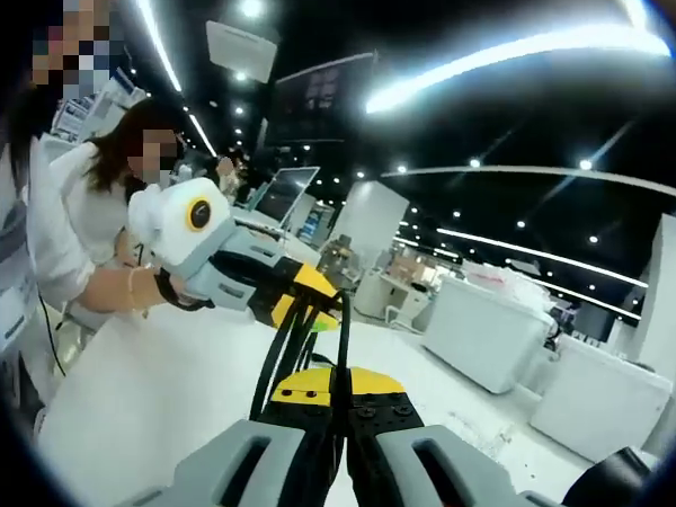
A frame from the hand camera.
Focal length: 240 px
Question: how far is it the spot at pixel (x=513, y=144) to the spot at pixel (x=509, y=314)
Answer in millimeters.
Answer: 2789 mm

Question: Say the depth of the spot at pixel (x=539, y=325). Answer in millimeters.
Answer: That's 454 mm.

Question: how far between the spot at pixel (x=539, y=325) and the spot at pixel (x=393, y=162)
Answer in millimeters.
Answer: About 4380 mm apart.

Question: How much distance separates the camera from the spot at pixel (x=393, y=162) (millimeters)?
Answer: It's about 4328 mm away.

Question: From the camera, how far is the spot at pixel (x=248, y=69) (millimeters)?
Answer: The camera is 2227 mm from the spot at pixel (x=248, y=69).

